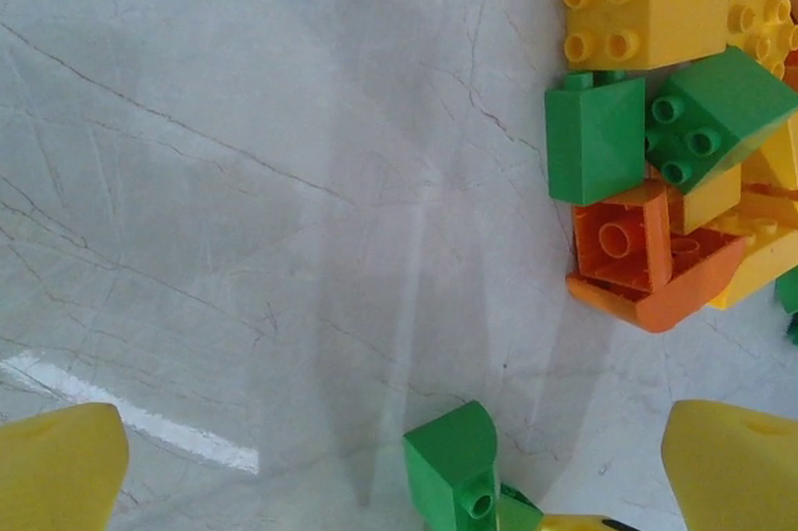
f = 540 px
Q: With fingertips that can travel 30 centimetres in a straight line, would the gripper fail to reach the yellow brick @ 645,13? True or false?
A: False
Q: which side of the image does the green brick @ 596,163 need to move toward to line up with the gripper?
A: left
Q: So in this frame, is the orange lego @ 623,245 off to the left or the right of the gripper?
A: right
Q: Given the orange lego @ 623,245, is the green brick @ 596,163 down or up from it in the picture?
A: up
